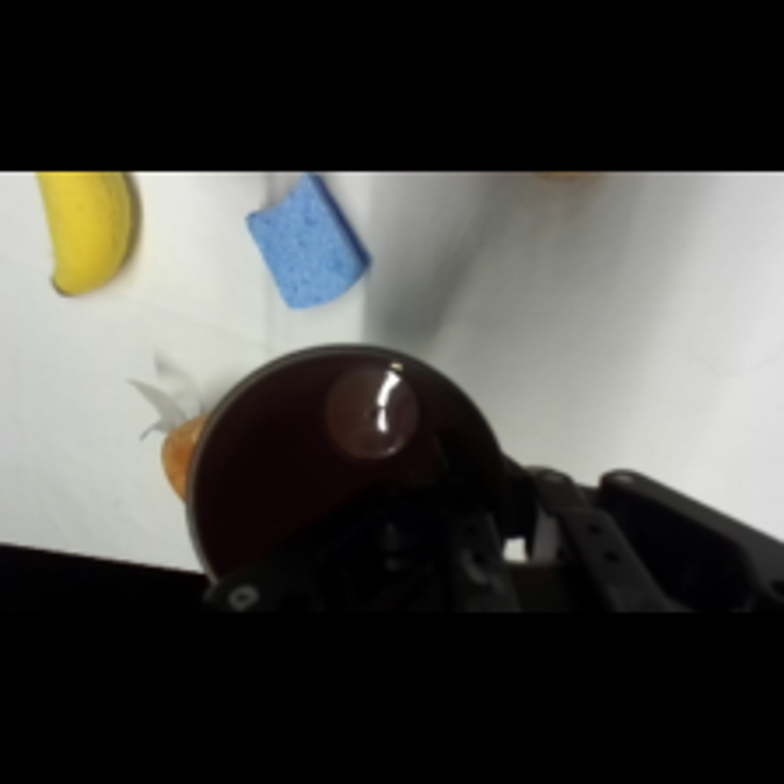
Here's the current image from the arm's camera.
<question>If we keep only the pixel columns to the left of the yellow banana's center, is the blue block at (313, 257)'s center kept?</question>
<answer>No</answer>
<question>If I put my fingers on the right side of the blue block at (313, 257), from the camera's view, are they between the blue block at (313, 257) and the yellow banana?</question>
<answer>No</answer>
